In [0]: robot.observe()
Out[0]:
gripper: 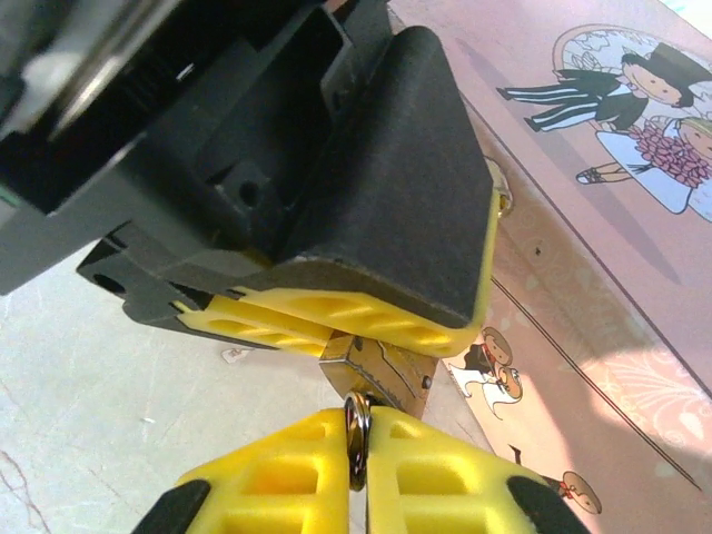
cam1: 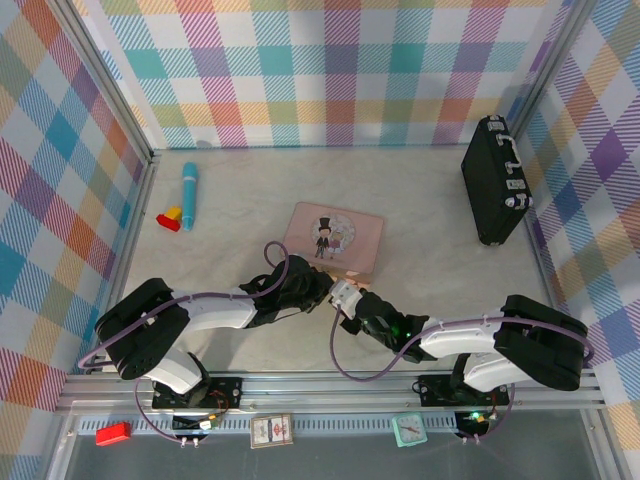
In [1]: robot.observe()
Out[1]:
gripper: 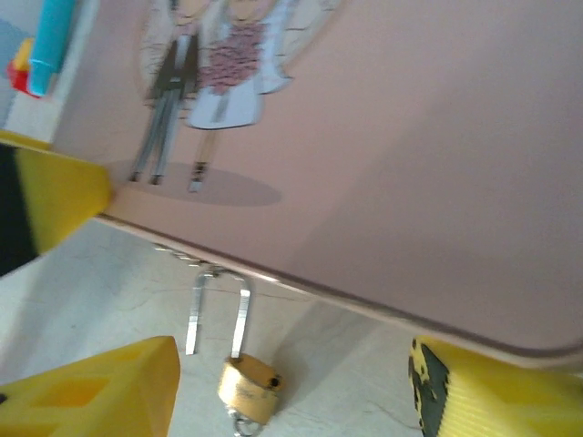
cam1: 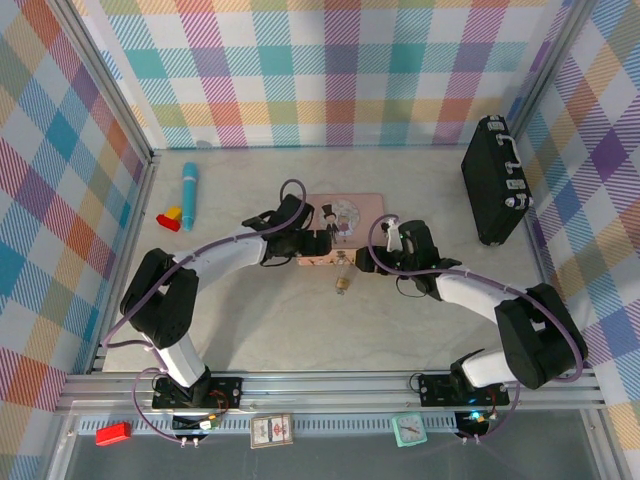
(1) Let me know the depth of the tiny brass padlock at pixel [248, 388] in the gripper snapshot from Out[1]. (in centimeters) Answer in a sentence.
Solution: The camera is separated from the tiny brass padlock at pixel [248, 388] in the gripper snapshot from Out[1] by 16.6 centimeters.
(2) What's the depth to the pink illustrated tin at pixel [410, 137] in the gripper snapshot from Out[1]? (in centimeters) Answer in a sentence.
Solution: The pink illustrated tin at pixel [410, 137] in the gripper snapshot from Out[1] appears at a camera distance of 8.2 centimeters.
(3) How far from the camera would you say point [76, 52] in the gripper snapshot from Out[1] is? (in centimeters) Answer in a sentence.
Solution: The estimated depth of point [76, 52] in the gripper snapshot from Out[1] from the camera is 44.1 centimeters.
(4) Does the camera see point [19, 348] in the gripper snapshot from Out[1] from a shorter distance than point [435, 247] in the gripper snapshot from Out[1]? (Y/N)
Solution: N
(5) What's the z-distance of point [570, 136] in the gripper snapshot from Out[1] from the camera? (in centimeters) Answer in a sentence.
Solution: Point [570, 136] in the gripper snapshot from Out[1] appears at a camera distance of 6.6 centimeters.
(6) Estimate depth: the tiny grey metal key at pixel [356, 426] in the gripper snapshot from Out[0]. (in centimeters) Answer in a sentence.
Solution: Along the camera's viewing axis, the tiny grey metal key at pixel [356, 426] in the gripper snapshot from Out[0] is 7.9 centimeters out.
